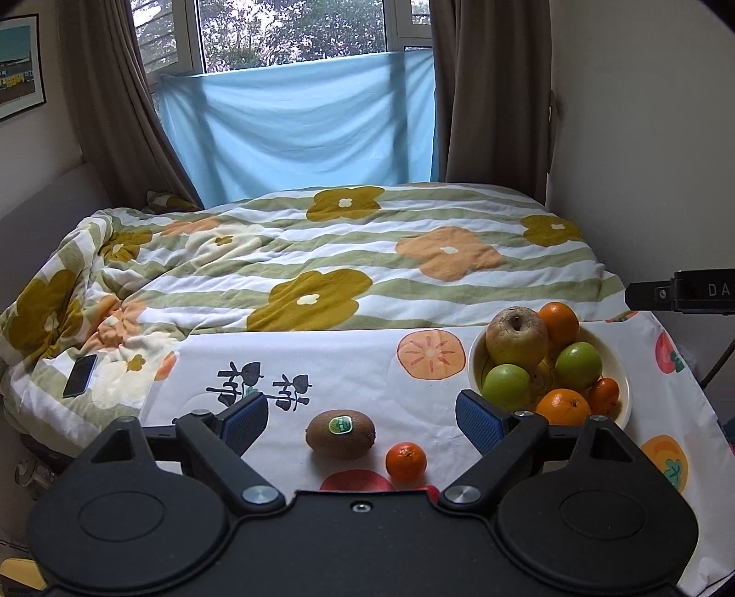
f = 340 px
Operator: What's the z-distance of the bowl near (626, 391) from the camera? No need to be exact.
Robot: 29 cm
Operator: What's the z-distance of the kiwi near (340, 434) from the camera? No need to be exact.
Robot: 29 cm
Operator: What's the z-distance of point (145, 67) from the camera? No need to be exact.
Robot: 106 cm
